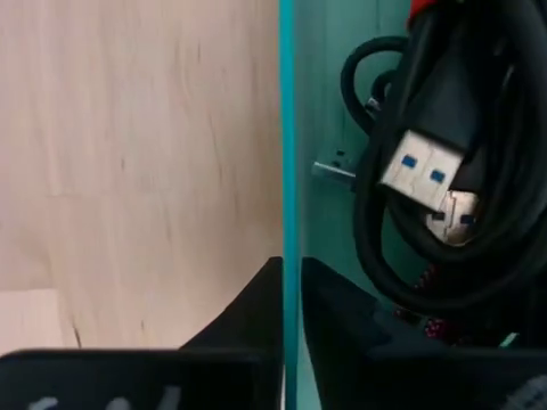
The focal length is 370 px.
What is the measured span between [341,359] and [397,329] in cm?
1.4

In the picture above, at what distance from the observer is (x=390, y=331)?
6.3 cm

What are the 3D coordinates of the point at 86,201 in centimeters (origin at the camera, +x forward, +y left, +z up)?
(12.6, 6.5, 0.1)

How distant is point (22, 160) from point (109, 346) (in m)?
0.073

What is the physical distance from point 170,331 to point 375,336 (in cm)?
9.4

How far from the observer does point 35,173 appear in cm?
12.5

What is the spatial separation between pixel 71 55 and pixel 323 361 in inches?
4.74

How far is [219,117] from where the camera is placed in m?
0.123

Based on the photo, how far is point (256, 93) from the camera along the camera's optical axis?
0.123m

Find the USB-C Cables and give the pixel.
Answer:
(492, 171)

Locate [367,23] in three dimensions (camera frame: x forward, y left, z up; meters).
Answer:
(0.118, -0.030, 0.058)

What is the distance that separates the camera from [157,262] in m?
0.130

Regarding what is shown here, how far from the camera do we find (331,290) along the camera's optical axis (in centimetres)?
8.2

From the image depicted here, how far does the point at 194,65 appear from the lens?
121 millimetres

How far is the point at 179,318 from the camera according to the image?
0.133m
